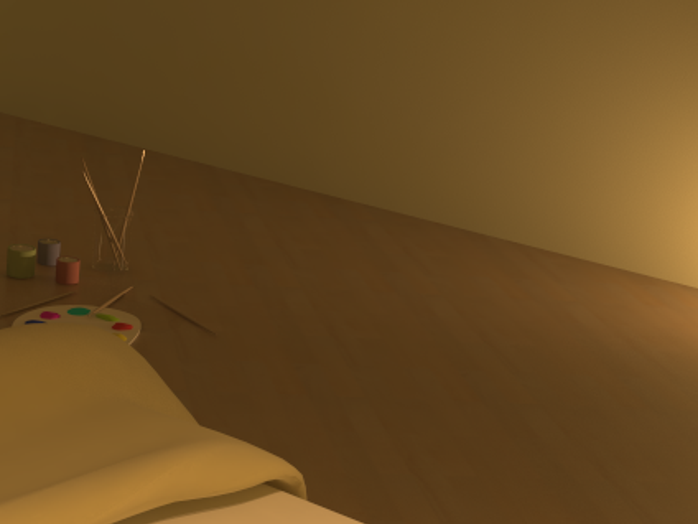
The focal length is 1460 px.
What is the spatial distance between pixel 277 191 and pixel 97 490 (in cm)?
354

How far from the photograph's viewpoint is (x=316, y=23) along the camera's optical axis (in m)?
4.95

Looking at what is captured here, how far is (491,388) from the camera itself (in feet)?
10.9

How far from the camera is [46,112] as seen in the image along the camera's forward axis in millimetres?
5699

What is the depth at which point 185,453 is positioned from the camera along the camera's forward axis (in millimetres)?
1605

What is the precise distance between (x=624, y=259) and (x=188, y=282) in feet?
4.63

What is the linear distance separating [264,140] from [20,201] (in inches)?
40.0

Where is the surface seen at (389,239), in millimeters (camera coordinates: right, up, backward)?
(122, 68, -4525)

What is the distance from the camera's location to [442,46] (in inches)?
185

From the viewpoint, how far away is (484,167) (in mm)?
4690

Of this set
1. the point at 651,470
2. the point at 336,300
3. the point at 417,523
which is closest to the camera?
the point at 417,523

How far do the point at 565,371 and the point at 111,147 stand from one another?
8.10 feet

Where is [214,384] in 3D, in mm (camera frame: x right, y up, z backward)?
(-289, -264, -3126)

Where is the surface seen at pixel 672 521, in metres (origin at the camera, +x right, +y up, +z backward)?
(0.59, -0.48, -2.73)

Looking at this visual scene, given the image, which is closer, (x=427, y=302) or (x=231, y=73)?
(x=427, y=302)

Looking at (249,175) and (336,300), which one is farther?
(249,175)

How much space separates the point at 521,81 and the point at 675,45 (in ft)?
1.64

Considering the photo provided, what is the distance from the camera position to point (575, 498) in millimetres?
2773

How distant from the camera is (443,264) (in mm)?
4311

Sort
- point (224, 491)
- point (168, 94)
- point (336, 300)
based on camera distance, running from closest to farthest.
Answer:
point (224, 491) → point (336, 300) → point (168, 94)

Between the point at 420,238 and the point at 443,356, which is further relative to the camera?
the point at 420,238

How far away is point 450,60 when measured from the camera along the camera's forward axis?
470cm

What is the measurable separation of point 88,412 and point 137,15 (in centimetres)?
378
